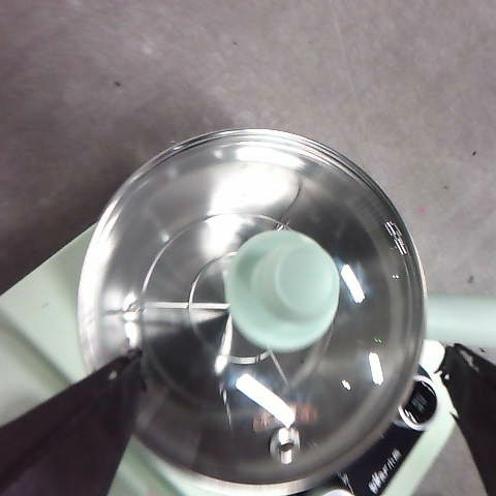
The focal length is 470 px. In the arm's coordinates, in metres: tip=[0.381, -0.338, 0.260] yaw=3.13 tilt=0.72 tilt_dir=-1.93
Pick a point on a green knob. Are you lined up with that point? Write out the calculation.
Green knob: pixel (281, 288)
Spot straight below the gripper: (241, 377)
Gap right in the picture ≈ 0.004 m
Gap up in the picture ≈ 0.028 m
Picture right, in the arm's axes = (cos(yaw), sin(yaw)) = (cos(3.13), sin(3.13)) = (-1.000, 0.012)
Picture up, in the arm's axes = (-sin(yaw), cos(yaw)) = (-0.012, -1.000)
Move = gap right × picture right + gap up × picture up = 0.004 × (-1.000, 0.012) + 0.028 × (-0.012, -1.000) = (-0.004, -0.028) m
Target = tip + move = (0.381, -0.338) + (-0.004, -0.028) = (0.377, -0.366) m
Length of the move = √((-0.004)² + (-0.028)²) = 0.028 m
Lined up (within 0.02 m)? 0.028 ≥ 0.02, so no
